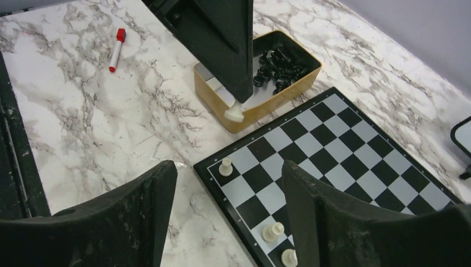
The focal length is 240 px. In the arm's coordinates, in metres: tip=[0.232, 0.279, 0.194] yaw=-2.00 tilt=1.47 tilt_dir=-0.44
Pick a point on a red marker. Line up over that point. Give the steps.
Red marker: at (121, 33)
Going straight down, the gripper lands at: (218, 231)
Offset right in the picture ≈ -0.198 m
Offset up in the picture ≈ 0.343 m
Picture right, in the arm's axes = (cos(yaw), sin(yaw)) = (cos(-2.00), sin(-2.00)) = (-0.416, -0.909)
Picture up, in the arm's axes = (-sin(yaw), cos(yaw)) = (0.909, -0.416)
Move = offset right × picture right + offset up × picture up = -0.198 × (-0.416, -0.909) + 0.343 × (0.909, -0.416) = (0.394, 0.037) m
Target = tip + move = (0.232, 0.279) + (0.394, 0.037) = (0.626, 0.316) m
Length of the move = √(0.394² + 0.037²) = 0.396 m
Lined up before moving (within 0.02 m)? 0.396 ≥ 0.02, so no
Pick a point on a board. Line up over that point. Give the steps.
Board: at (324, 136)
Going straight down, the gripper lands at: (218, 231)
Offset right in the picture ≈ 0.155 m
Offset up in the picture ≈ 0.135 m
Picture right, in the arm's axes = (cos(yaw), sin(yaw)) = (cos(-2.00), sin(-2.00)) = (-0.416, -0.909)
Picture up, in the arm's axes = (-sin(yaw), cos(yaw)) = (0.909, -0.416)
Move = offset right × picture right + offset up × picture up = 0.155 × (-0.416, -0.909) + 0.135 × (0.909, -0.416) = (0.058, -0.197) m
Target = tip + move = (0.232, 0.279) + (0.058, -0.197) = (0.290, 0.082) m
Length of the move = √(0.058² + (-0.197)²) = 0.205 m
Lined up before moving (within 0.02 m)? 0.205 ≥ 0.02, so no
